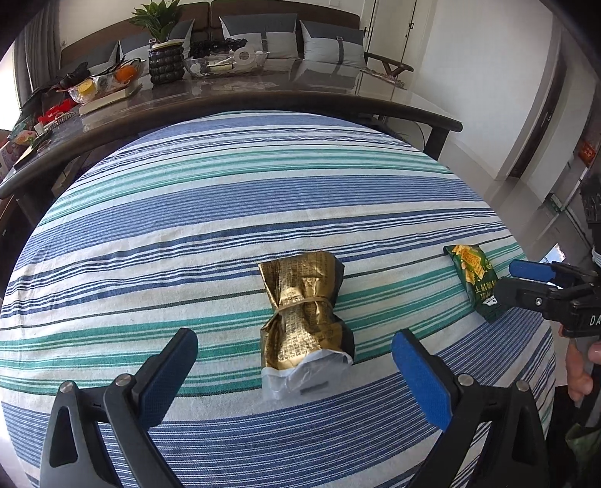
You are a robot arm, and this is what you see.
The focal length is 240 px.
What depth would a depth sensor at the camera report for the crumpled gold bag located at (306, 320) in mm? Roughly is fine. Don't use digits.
One hundred fourteen millimetres

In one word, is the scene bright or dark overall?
Bright

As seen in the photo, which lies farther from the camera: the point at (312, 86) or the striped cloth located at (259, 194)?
The point at (312, 86)

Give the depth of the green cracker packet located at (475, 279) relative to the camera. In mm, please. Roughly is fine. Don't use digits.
One hundred sixty-seven millimetres

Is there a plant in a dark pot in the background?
Yes, there is one.

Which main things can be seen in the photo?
A gold packet, a green packet, a striped cloth, gripper jaws, a dark table, a potted plant and a sofa with cushions.

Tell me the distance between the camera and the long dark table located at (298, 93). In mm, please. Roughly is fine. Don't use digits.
Three hundred eighty-six millimetres

